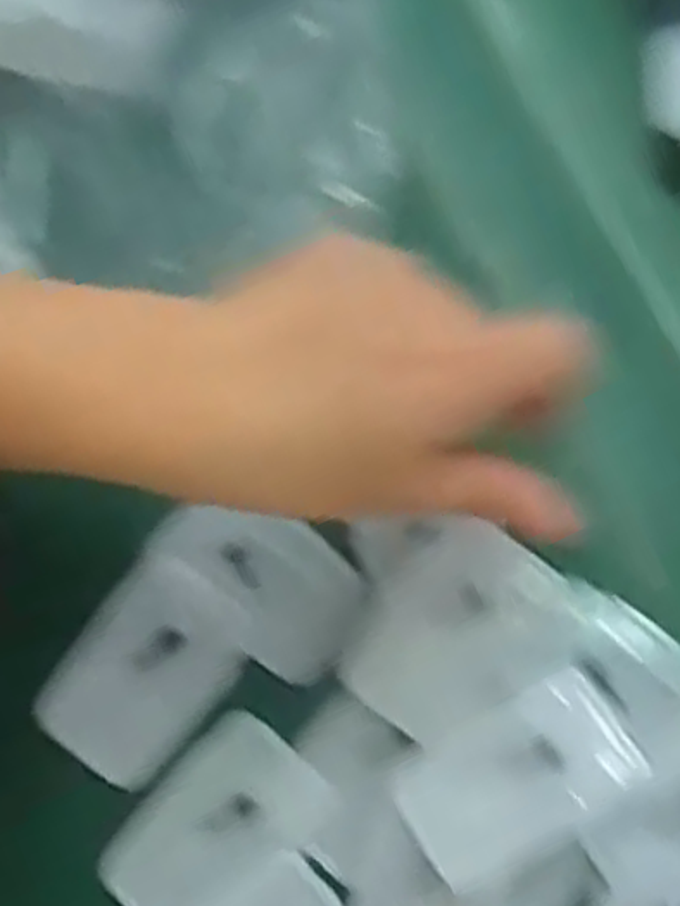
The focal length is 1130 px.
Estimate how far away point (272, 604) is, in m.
0.372
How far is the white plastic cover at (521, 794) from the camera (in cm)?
34.7
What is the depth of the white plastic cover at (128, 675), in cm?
37.0
